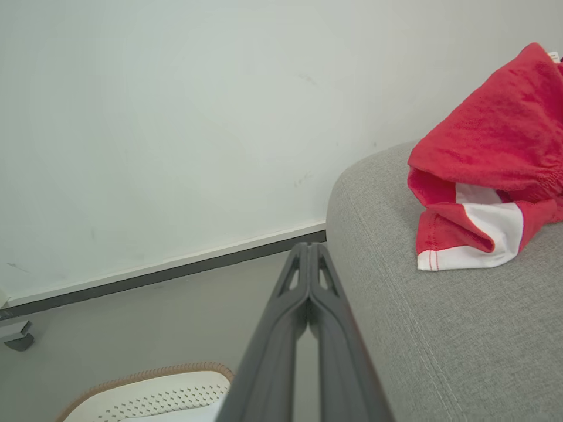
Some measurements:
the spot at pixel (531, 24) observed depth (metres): 0.55
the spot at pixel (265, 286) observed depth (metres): 0.75
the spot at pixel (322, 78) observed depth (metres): 0.62
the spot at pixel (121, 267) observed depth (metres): 0.86
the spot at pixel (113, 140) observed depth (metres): 0.68
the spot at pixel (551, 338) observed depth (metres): 0.15
